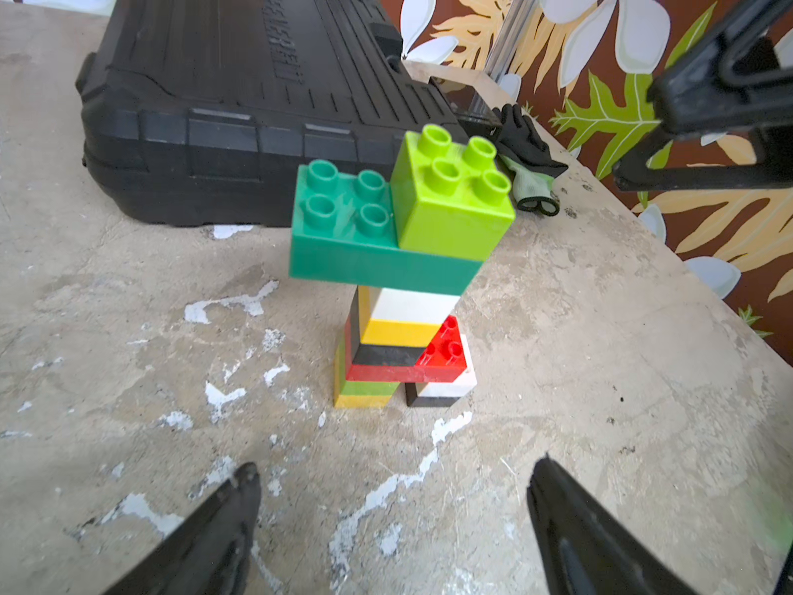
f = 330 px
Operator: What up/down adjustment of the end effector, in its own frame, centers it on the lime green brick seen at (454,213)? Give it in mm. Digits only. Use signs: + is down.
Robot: -64
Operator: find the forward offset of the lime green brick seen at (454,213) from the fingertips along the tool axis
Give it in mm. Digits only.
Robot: 32
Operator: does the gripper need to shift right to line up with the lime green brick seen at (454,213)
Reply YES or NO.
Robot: YES
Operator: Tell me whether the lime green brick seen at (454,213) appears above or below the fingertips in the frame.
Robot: above
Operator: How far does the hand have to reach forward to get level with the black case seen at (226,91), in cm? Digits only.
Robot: 19.1
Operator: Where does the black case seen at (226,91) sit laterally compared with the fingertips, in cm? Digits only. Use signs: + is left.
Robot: +11.7
